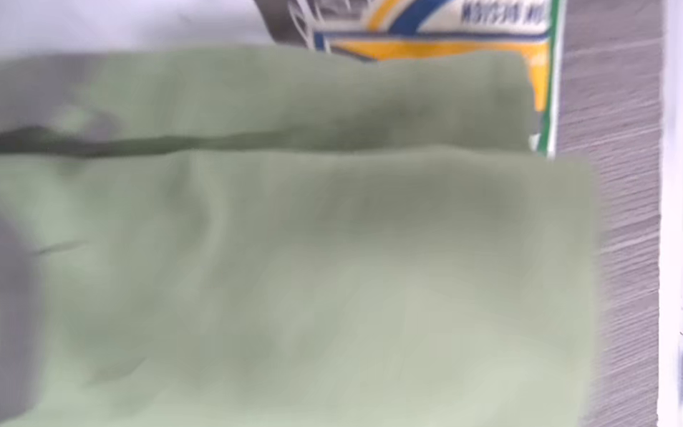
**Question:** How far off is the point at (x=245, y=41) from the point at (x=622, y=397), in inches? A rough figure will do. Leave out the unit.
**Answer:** 9

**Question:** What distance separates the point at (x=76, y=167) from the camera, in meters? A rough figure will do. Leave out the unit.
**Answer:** 0.15

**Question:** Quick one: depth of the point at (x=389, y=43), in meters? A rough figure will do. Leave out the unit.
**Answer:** 0.15

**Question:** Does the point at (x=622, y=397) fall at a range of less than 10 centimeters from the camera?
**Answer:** no

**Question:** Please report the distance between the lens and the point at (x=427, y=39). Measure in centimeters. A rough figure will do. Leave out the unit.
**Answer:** 15

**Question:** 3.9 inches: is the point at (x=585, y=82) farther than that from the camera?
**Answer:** yes

